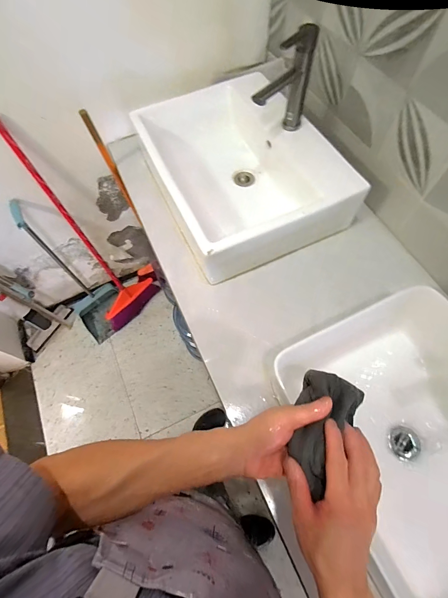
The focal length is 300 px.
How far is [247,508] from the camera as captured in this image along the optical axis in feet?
3.707

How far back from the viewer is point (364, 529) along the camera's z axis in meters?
0.320

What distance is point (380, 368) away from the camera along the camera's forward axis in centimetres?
61.9

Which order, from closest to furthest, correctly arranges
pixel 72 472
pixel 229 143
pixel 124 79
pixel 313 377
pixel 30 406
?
pixel 72 472, pixel 313 377, pixel 229 143, pixel 124 79, pixel 30 406

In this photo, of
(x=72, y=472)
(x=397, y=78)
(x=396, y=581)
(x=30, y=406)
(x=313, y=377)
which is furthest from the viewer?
(x=30, y=406)

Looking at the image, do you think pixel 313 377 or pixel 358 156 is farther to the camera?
pixel 358 156

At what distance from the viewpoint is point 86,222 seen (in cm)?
125.0

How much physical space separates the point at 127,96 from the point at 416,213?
99.5cm

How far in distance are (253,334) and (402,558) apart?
466 millimetres

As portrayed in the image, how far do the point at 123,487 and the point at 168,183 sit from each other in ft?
1.984

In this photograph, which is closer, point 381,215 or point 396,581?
point 396,581

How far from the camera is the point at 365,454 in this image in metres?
0.359

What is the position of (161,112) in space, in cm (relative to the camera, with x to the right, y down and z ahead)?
(-17.9, -53.7, 86.5)

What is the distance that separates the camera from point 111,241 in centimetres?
140.0

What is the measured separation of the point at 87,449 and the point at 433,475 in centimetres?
58.0

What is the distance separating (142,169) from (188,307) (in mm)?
498

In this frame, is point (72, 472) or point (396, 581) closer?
point (72, 472)

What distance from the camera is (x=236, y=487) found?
45.40 inches

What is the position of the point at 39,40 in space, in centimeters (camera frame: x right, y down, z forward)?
(-54.1, -75.9, 88.4)

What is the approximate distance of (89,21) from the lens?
0.885 metres

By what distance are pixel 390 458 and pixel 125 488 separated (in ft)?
1.627

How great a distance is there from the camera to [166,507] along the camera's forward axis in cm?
41.7

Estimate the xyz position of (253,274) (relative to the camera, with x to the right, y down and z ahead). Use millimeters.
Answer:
(74, -62, 759)
